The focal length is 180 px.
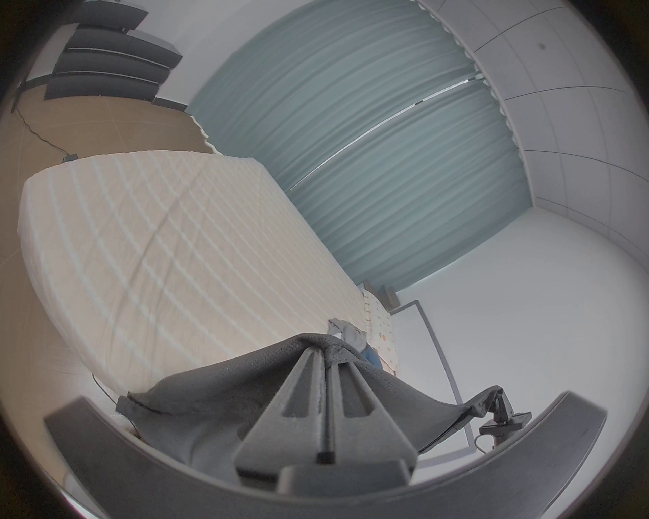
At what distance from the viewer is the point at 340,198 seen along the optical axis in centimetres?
163.7

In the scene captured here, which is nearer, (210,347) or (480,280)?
(210,347)

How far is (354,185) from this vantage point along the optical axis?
1566 mm

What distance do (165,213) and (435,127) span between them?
2.05 meters

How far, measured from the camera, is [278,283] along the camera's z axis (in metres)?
0.72

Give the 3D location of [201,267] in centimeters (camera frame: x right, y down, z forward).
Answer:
(-35.6, 2.4, 45.0)

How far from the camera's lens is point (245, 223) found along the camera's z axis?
0.74 metres

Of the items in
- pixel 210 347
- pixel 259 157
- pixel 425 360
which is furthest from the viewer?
pixel 259 157

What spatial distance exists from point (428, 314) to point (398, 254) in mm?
711

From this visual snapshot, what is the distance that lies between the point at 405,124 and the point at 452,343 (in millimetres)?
1937

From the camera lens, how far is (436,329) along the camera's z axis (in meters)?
1.34

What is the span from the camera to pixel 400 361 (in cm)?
130.8

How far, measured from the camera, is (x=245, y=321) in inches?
19.26

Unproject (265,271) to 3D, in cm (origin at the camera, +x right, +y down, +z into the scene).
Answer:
(-23.8, 5.0, 69.9)

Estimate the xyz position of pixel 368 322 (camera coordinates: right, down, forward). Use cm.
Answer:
(36.8, 51.9, 136.7)

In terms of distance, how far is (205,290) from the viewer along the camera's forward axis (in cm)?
42.8

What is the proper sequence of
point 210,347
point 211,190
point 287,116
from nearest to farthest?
point 210,347 < point 211,190 < point 287,116

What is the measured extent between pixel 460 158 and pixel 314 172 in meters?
1.48

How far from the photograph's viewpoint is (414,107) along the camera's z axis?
46.06 inches

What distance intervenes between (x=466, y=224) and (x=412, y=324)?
1.25m

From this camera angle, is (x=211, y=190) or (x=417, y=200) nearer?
(x=211, y=190)

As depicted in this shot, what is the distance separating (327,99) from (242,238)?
4.909ft

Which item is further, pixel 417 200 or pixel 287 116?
pixel 417 200
